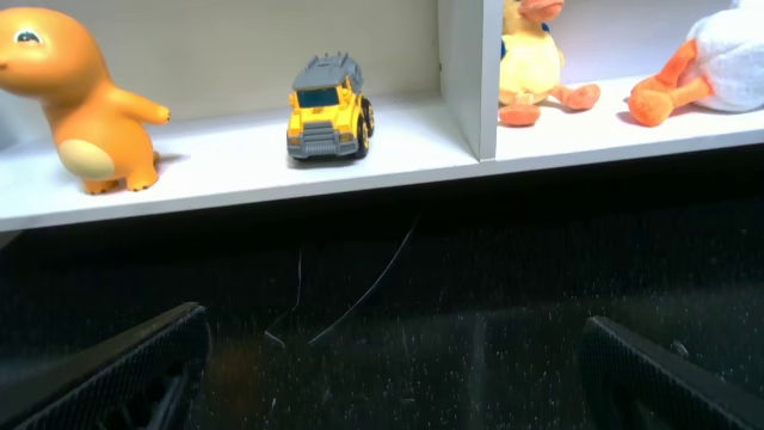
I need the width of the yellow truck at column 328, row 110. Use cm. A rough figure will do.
approximately 7 centimeters
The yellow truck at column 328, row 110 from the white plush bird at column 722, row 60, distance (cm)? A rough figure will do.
approximately 30 centimeters
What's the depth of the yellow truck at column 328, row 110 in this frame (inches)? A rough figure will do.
approximately 12 inches
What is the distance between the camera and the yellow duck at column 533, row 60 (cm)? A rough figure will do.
approximately 33 centimeters
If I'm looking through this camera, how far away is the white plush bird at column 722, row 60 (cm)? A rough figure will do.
approximately 28 centimeters
